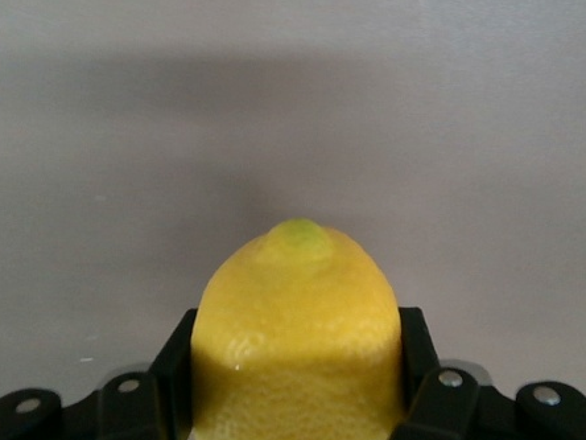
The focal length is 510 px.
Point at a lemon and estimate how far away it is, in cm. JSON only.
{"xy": [297, 337], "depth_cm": 12.0}
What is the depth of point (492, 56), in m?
0.25
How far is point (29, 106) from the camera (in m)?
0.26
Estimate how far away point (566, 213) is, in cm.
26.1
